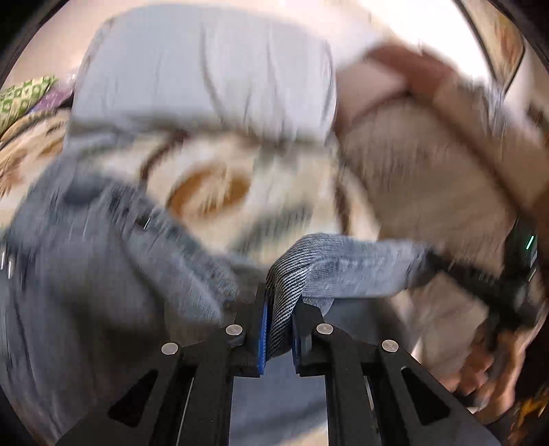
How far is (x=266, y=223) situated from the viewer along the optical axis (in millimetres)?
268

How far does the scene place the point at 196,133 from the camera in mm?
319

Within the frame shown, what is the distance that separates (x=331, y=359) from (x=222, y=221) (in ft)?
0.680

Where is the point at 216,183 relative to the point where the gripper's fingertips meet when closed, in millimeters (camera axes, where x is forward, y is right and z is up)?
(143, -81, 103)

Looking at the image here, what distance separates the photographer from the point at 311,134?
395 mm

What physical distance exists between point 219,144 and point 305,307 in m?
0.312

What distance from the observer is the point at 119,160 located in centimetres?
22.6

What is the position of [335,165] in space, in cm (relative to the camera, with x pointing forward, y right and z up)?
(43.7, 12.9, 14.9)

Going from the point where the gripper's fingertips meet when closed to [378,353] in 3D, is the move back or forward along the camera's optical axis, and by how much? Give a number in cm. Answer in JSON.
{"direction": "back", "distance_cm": 6.8}

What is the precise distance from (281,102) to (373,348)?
1.259 feet

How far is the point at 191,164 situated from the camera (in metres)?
0.275

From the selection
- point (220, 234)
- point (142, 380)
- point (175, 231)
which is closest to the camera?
point (142, 380)

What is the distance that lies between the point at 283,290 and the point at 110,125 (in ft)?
1.247

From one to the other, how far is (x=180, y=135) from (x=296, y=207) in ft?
0.749

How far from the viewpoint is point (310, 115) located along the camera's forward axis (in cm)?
36.1

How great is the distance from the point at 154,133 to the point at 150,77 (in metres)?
0.100

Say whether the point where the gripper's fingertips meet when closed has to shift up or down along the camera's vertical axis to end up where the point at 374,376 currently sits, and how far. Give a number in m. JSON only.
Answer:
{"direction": "down", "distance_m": 0.019}

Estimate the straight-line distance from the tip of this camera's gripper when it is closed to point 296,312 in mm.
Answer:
40

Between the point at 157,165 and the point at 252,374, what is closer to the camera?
the point at 252,374

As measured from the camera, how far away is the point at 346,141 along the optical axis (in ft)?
1.466

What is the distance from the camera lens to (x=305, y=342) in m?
0.072

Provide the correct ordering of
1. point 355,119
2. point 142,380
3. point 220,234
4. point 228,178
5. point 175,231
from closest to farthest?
point 142,380 < point 175,231 < point 220,234 < point 228,178 < point 355,119

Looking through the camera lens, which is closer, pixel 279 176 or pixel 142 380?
pixel 142 380

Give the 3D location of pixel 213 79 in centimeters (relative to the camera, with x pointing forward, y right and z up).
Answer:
(26.6, -10.3, 25.0)

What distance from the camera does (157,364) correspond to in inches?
2.12

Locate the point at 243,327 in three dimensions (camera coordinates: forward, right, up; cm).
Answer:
(8.0, -1.4, -3.8)

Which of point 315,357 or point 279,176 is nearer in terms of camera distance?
point 315,357
